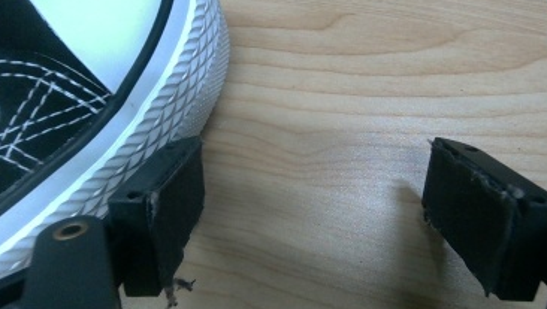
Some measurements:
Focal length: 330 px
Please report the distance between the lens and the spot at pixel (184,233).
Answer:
0.076 m.
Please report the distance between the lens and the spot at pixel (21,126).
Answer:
0.073 m.
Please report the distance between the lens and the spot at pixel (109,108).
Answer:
0.079 m.
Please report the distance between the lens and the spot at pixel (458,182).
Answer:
0.076 m.
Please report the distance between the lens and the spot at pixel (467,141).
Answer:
0.114 m.
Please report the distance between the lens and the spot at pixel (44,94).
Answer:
0.074 m.
